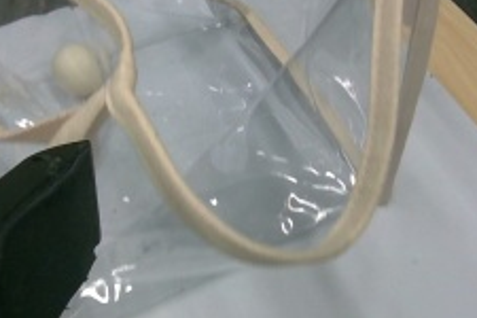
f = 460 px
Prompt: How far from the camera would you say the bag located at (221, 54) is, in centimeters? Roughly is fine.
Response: Approximately 39 centimeters.

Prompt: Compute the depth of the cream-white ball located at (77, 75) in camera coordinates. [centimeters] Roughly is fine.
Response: Roughly 37 centimeters.

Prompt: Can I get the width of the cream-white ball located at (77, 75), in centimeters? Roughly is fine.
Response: Best guess: 4 centimeters.

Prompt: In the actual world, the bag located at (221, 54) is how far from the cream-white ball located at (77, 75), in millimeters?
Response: About 117 millimeters.

